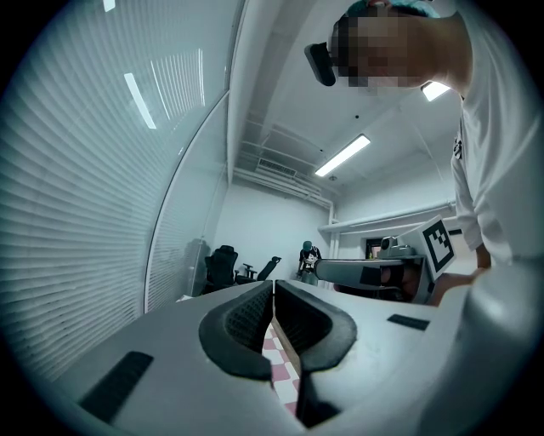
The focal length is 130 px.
Is point (368, 243) at a shallower depth than point (298, 136)? Answer yes or no. -> No.
What's the distance to point (321, 137) from the camera position (m)? -> 2.1 metres.
what is distance of the standing person seen at (309, 258) to the camera
Measure in m. -> 2.6 metres.
